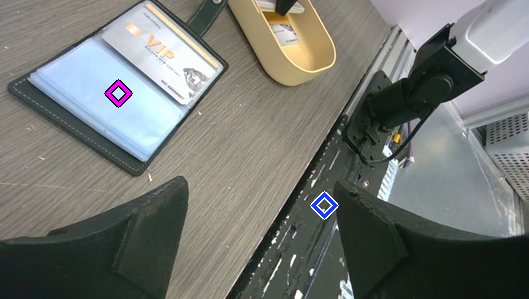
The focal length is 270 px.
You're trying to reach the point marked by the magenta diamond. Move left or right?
Left
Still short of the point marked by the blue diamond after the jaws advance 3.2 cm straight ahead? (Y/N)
Y
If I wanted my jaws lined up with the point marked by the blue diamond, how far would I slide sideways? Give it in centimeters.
7.4 cm right
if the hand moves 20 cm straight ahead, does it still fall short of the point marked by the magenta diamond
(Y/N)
N
